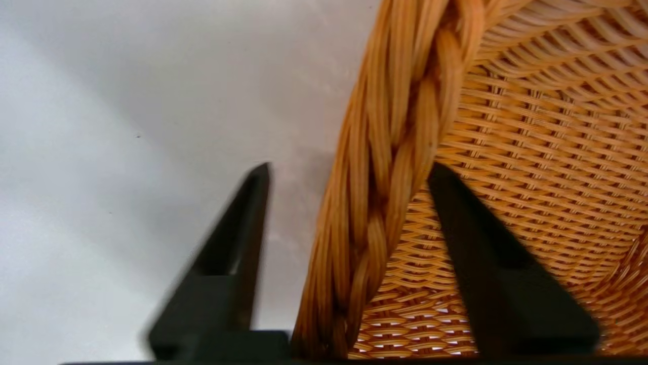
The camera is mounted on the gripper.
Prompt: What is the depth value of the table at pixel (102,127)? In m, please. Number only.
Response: 0.10

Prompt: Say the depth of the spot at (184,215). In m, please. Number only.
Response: 0.13

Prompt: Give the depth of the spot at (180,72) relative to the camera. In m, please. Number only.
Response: 0.10

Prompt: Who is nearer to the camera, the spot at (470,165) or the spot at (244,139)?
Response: spot at (244,139)

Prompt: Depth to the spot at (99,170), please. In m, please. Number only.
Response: 0.11

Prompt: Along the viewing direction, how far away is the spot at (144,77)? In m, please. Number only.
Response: 0.10

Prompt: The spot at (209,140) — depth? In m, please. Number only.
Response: 0.12

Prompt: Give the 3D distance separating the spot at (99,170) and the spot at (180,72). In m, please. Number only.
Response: 0.04

